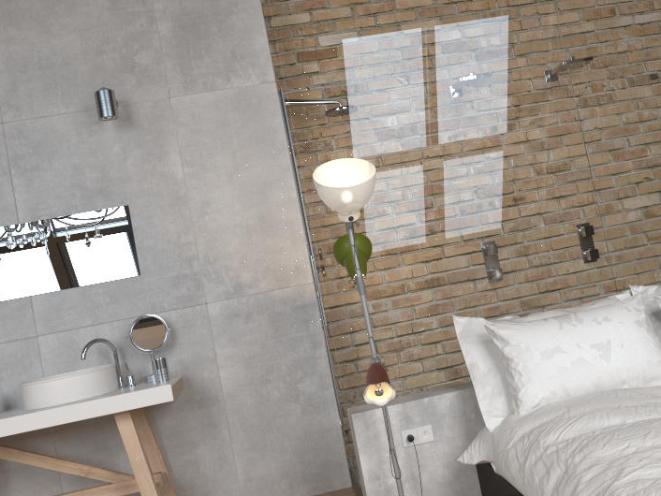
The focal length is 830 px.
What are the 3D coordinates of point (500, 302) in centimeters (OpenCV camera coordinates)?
(82, 26, 396)

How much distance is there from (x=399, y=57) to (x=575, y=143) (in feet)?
3.19

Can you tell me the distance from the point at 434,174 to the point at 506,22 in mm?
860

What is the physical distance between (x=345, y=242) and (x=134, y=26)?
1835mm

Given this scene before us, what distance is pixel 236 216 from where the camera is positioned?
452 centimetres

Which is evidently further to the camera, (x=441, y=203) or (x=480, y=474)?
(x=441, y=203)

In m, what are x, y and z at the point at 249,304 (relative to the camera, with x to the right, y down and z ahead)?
(-0.43, 0.30, 4.49)

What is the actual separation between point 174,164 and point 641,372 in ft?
8.51

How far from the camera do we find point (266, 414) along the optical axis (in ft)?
14.6

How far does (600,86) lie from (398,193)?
1177mm

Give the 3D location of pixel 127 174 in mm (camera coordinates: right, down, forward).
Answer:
(-1075, -393, 4485)

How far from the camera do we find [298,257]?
4531 millimetres

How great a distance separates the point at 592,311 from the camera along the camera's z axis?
3.49 m

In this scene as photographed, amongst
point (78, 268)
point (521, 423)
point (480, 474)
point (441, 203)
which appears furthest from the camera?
point (78, 268)

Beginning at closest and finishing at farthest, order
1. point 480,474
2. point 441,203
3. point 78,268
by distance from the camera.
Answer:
point 480,474 < point 441,203 < point 78,268

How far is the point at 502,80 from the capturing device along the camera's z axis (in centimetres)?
403

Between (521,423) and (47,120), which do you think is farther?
(47,120)

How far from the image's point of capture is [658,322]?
367cm

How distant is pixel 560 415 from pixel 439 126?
5.05 ft

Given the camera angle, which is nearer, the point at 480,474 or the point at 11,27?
the point at 480,474

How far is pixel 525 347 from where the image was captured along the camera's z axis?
3.38 metres

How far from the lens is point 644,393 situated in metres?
3.11

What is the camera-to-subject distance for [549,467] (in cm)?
275
